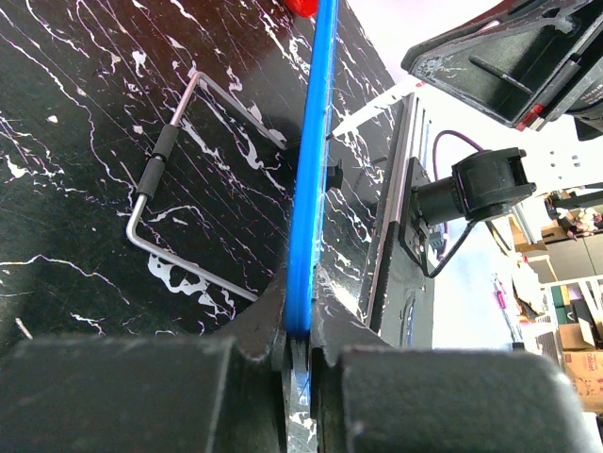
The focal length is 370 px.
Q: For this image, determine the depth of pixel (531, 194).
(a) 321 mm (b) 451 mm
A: (b) 451 mm
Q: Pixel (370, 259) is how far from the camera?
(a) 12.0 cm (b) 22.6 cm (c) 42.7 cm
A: (c) 42.7 cm
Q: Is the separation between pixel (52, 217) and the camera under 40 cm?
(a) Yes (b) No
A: (a) Yes
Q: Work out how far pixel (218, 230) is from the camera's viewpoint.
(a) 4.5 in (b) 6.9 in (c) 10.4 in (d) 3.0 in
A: (c) 10.4 in
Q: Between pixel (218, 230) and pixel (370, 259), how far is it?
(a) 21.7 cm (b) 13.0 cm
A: (a) 21.7 cm
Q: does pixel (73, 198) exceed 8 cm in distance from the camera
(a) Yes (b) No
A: (a) Yes
